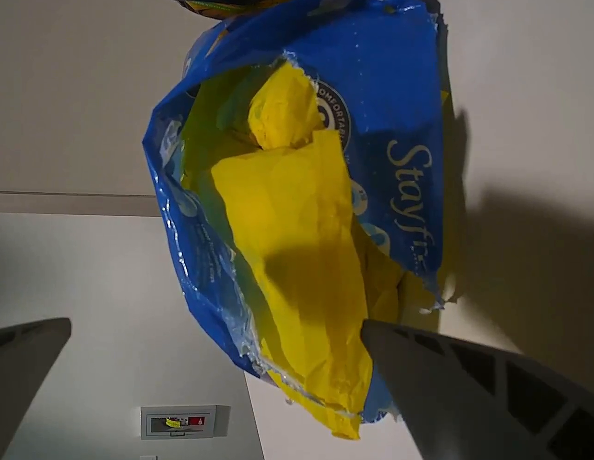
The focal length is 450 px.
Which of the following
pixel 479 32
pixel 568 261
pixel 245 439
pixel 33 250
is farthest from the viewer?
pixel 245 439

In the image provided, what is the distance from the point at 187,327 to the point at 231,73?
280.8 centimetres

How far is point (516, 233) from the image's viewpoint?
135mm

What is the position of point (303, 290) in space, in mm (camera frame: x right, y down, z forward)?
(3, 18, 135)

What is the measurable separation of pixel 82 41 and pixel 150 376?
2.734 meters

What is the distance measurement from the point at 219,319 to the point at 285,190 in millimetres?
56

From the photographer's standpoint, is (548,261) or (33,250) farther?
(33,250)

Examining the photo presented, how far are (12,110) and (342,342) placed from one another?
2.213 feet

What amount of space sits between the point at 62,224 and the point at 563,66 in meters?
2.470

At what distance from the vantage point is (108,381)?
284.1 cm

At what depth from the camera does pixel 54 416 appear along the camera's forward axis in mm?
2855

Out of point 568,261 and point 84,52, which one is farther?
point 84,52

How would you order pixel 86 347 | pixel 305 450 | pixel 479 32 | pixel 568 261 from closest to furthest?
pixel 568 261 → pixel 479 32 → pixel 305 450 → pixel 86 347

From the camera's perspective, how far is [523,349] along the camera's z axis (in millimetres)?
131

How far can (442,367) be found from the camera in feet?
0.288

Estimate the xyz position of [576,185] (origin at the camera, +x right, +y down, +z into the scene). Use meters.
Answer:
(0.070, -0.011, 0.115)

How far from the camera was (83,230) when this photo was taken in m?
2.271

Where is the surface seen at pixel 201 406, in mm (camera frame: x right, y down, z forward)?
(-647, 1280, 3179)

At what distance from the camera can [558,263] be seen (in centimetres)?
12.0

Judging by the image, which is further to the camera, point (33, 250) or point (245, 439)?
point (245, 439)

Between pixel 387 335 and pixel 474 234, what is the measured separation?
63mm

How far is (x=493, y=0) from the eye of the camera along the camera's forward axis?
0.139 m

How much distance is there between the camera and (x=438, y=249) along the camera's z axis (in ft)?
0.487
